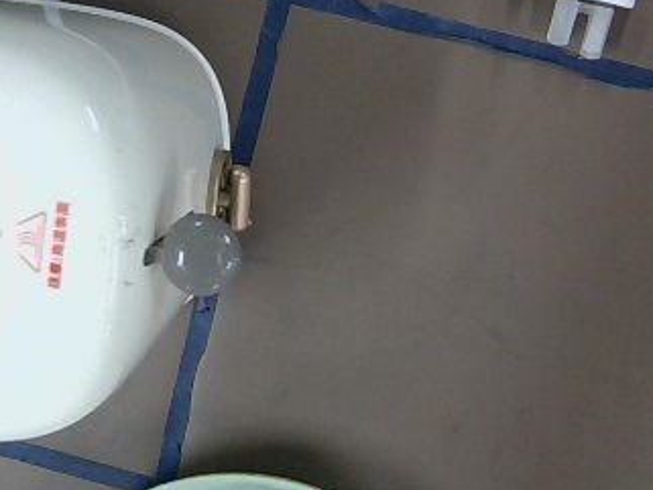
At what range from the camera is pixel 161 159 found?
28.7 cm

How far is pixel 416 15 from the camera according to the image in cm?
39.6

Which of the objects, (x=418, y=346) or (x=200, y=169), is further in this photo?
(x=418, y=346)

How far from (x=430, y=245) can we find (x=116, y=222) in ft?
0.616

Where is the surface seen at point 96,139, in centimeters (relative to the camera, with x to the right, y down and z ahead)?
(-6.4, -2.9, 25.8)

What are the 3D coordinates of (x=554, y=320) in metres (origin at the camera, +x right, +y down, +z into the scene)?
(0.100, 0.033, 0.421)

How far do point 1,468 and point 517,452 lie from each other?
0.790ft

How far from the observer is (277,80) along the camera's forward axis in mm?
405

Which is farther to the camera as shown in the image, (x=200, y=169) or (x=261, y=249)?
(x=261, y=249)

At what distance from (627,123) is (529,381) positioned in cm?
12.2

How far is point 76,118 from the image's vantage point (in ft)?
0.838

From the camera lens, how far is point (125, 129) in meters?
0.269

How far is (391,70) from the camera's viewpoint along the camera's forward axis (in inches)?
15.80

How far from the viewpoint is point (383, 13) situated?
1.300ft

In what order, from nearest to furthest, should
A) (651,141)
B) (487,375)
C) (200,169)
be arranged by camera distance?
(200,169)
(651,141)
(487,375)

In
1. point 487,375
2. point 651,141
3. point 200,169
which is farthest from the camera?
point 487,375

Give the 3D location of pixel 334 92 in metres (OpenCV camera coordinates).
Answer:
(0.004, -0.066, 0.405)

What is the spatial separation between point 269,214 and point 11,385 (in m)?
0.170

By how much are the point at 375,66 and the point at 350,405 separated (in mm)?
154

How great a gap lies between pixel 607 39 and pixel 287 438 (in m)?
0.226

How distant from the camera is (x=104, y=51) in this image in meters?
0.286

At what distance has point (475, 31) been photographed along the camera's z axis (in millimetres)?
396
